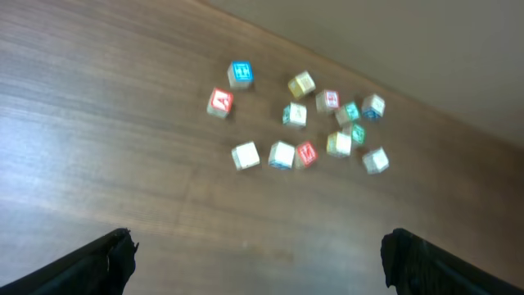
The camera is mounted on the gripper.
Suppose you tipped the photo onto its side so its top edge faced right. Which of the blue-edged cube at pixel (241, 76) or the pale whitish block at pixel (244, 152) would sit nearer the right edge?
the blue-edged cube
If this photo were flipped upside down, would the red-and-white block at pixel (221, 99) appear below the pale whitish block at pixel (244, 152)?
yes
